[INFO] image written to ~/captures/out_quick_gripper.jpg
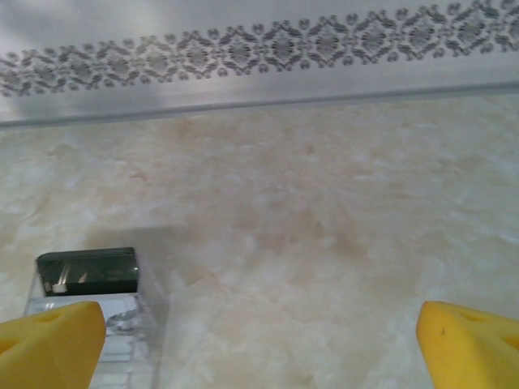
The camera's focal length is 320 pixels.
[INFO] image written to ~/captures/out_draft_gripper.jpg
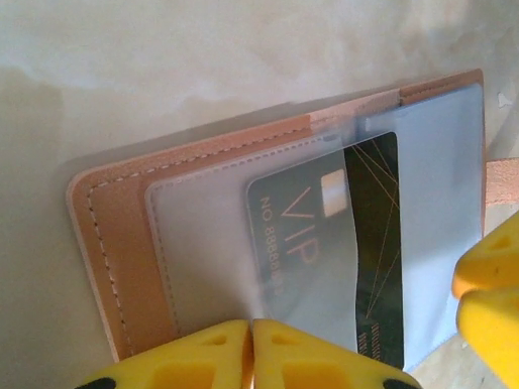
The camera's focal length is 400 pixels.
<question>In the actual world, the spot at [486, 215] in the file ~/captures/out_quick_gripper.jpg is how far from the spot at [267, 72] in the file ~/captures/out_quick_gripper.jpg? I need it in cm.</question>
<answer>Between the spot at [486, 215] in the file ~/captures/out_quick_gripper.jpg and the spot at [267, 72] in the file ~/captures/out_quick_gripper.jpg, the distance is 32.6 centimetres.</answer>
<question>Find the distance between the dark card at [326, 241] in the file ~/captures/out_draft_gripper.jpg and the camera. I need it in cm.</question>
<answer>The dark card at [326, 241] in the file ~/captures/out_draft_gripper.jpg appears at a camera distance of 11.0 centimetres.</answer>
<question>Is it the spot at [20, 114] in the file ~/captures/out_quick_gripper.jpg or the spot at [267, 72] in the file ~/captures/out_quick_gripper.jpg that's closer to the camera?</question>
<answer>Checking the spot at [20, 114] in the file ~/captures/out_quick_gripper.jpg against the spot at [267, 72] in the file ~/captures/out_quick_gripper.jpg, the one with less depth is the spot at [267, 72] in the file ~/captures/out_quick_gripper.jpg.</answer>
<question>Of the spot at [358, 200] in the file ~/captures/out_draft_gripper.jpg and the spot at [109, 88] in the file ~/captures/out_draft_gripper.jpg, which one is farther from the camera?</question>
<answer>Of the spot at [109, 88] in the file ~/captures/out_draft_gripper.jpg and the spot at [358, 200] in the file ~/captures/out_draft_gripper.jpg, the one farther from the camera is the spot at [358, 200] in the file ~/captures/out_draft_gripper.jpg.</answer>
